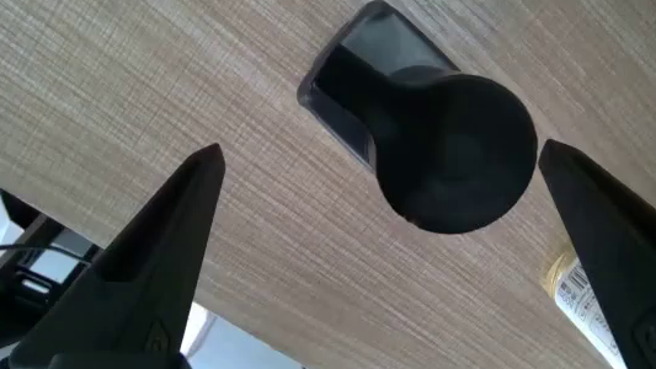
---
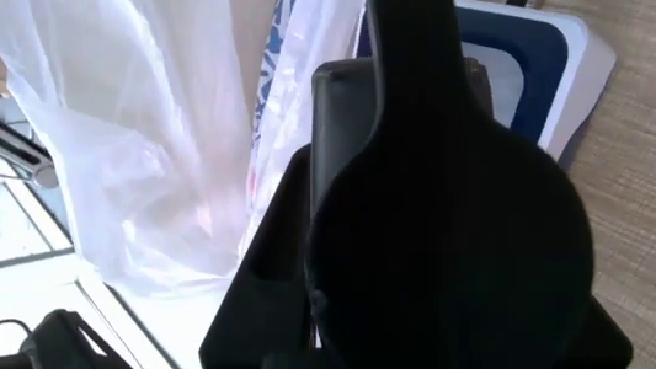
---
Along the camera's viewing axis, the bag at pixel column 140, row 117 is 9.1 inches out.
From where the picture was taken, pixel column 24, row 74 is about 8.3 inches away.
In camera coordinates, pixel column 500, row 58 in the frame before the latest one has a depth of 7.8 inches.
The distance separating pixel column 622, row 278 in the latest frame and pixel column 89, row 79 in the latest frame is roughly 11.0 inches.
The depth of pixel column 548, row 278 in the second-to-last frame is 9.0 inches.
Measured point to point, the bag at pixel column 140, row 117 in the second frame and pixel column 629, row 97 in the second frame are 9.8 inches apart.
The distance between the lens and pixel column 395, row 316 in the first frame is 9.2 inches.
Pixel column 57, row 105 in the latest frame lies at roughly 8.4 inches from the camera.
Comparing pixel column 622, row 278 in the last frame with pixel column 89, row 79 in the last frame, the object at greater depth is pixel column 89, row 79 in the last frame.
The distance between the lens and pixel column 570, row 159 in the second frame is 7.2 inches.
